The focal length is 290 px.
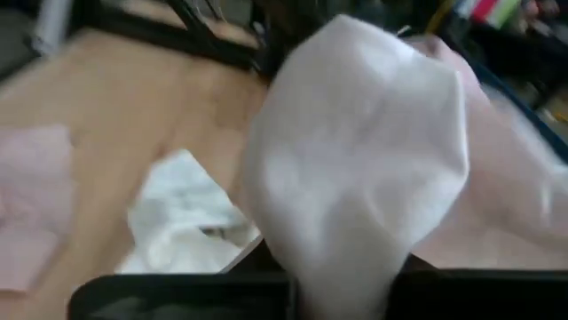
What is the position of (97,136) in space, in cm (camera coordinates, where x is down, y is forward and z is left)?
(-3.1, 35.6, 24.1)

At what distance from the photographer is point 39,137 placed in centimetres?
33.1

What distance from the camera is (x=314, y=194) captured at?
7.6cm

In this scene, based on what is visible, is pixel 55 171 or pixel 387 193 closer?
pixel 387 193

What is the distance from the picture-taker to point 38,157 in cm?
31.1

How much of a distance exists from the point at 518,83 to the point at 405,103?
13.066 feet

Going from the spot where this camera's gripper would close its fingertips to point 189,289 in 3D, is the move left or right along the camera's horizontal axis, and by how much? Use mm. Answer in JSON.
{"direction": "left", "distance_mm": 23}

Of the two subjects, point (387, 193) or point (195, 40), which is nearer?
point (387, 193)

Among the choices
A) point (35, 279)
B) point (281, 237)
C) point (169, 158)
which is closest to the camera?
point (281, 237)

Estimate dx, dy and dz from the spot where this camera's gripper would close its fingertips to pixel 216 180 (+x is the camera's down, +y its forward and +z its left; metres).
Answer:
(0.006, 0.248, 0.102)

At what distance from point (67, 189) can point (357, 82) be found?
334mm

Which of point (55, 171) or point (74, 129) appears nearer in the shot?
point (55, 171)

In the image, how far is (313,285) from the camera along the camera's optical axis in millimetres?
68

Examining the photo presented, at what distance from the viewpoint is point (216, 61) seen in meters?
0.556

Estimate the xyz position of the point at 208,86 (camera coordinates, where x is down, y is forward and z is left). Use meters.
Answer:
(-0.127, 0.491, 0.140)

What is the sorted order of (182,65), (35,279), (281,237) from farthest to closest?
1. (182,65)
2. (35,279)
3. (281,237)

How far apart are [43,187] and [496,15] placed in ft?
8.009

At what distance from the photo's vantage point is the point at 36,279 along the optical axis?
23.5 centimetres

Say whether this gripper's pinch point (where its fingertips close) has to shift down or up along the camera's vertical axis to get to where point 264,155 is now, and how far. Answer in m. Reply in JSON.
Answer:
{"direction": "up", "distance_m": 0.020}

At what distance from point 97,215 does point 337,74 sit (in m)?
0.302

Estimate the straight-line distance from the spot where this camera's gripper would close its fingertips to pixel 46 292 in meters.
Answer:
0.258

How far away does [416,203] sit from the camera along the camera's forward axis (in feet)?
0.242

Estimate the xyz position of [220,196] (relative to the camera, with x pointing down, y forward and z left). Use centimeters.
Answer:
(4.0, 32.7, 7.9)

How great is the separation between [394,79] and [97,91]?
17.98 inches

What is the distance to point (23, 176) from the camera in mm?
291

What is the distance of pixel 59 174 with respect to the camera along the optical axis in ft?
0.998

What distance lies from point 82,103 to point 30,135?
7.8 cm
